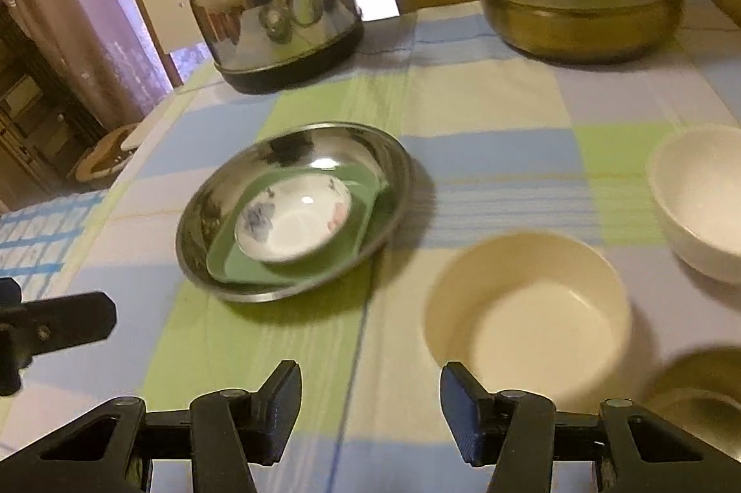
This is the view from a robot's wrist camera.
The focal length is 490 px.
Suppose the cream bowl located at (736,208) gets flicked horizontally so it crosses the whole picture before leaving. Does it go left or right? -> left
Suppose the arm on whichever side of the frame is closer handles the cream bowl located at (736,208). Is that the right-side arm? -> yes
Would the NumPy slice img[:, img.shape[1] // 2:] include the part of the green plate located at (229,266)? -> no
